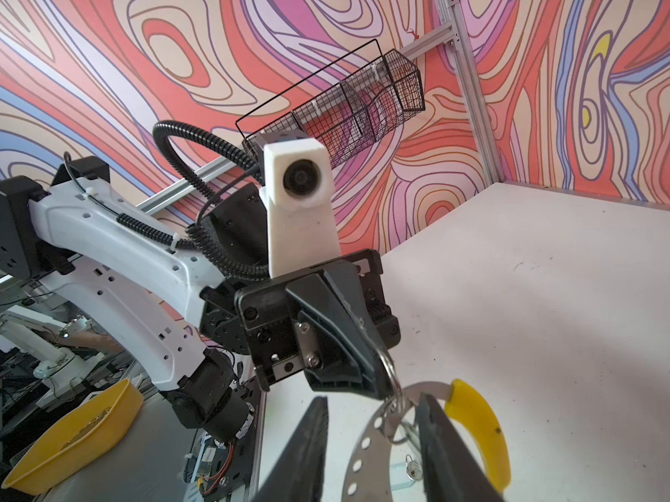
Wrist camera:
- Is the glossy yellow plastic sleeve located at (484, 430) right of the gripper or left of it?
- Right.
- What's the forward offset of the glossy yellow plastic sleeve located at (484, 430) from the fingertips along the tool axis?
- Something like 0.8 cm.
